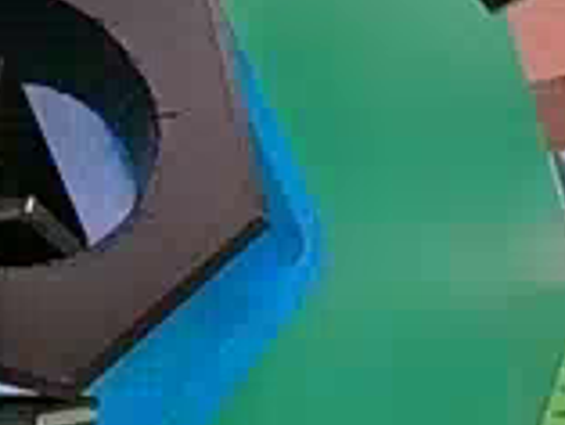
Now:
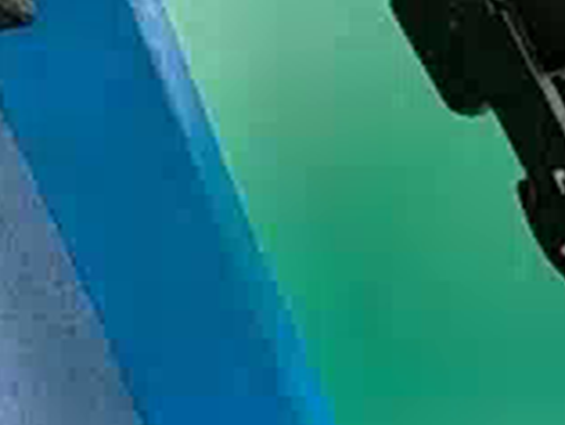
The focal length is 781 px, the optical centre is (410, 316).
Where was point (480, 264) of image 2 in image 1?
[398, 23]
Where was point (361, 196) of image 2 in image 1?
out of view
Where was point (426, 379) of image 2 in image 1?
[351, 128]
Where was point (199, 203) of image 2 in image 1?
out of view
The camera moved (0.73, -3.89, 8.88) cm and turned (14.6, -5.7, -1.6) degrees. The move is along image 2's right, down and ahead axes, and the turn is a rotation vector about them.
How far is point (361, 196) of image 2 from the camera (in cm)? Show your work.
Match in image 1: out of view, so can't triangulate
Depth by eye: about 60.1 cm
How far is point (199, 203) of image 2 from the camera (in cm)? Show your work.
Match in image 1: out of view, so can't triangulate
Depth by eye: about 33.0 cm
